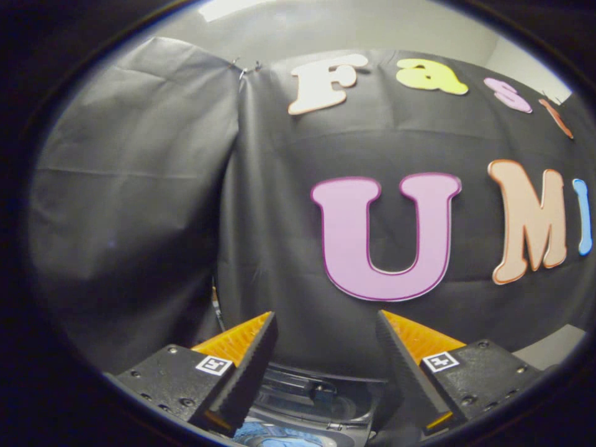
Need depth of the surface at (234, 154) from the camera. Answer: around 0.490 metres
Which is closer to the camera if you compare the surface at (455, 267) and the surface at (301, 287)? Answer: the surface at (455, 267)
What depth does the camera see the surface at (406, 130) at? Answer: around 0.338 metres
For this image, determine the depth of the surface at (471, 259). Answer: around 0.265 metres
between the surface at (407, 329) and the surface at (295, 254) which is further from camera Answer: the surface at (295, 254)
